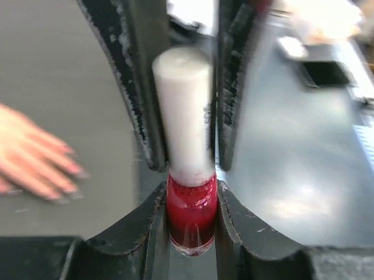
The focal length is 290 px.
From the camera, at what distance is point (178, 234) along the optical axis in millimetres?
111

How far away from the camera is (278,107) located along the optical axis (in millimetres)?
567

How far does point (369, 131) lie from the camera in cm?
62.1

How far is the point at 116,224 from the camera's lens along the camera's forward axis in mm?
91

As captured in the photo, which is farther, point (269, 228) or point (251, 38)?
point (269, 228)

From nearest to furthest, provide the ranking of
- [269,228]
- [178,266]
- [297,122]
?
[269,228] → [178,266] → [297,122]

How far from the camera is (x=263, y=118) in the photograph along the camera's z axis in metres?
0.536

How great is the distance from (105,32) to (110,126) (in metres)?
0.373

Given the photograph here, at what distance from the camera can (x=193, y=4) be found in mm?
352

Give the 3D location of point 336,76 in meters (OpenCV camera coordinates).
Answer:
(0.351, -0.149, 0.677)

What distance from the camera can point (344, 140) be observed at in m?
0.578

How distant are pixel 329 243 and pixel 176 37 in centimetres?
37.8

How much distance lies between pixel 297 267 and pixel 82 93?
45.3 centimetres

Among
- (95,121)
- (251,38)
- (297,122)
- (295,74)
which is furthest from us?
(295,74)

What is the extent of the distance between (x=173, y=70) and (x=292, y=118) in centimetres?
53.4

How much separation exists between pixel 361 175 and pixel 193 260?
0.380 m

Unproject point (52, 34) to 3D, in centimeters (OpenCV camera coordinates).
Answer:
(-22.2, -17.4, 48.6)

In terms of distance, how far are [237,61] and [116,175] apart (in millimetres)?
348

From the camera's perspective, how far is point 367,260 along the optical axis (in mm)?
31

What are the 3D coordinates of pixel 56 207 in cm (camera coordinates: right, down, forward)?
(-15.8, 8.2, 34.8)

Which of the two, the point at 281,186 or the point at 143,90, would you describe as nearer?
the point at 143,90

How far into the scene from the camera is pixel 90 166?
1.275ft

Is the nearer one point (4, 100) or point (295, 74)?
point (4, 100)
